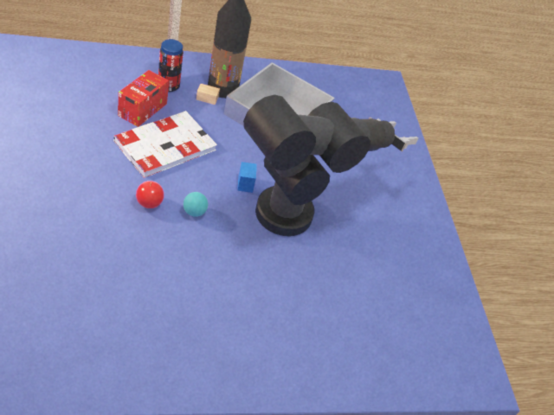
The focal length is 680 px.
What's the z-distance of the block seen at (x=208, y=94) from the camera?
A. 1.8 meters
B. 1.1 meters
=> A. 1.8 meters
What distance separates the spot at (x=249, y=171) from the camera?
A. 1.0 meters
B. 1.6 meters
C. 0.6 meters
=> B. 1.6 meters
Depth of the box seen at (x=143, y=98) from the viewer?
A. 1.7 meters
B. 0.9 meters
=> A. 1.7 meters
Taking depth into account, what's the distance between the book seen at (x=164, y=143) and the block seen at (x=208, y=94)? Roughly is fine.
=> 0.2 meters.
Depth order question: does the spot at (x=396, y=251) come after the spot at (x=239, y=328) going away from the camera?
A. No
B. Yes
=> B. Yes
If I'm looking through this camera, how far away is the book seen at (x=164, y=143)?
A. 1.7 meters
B. 2.5 meters
C. 1.1 meters
=> A. 1.7 meters
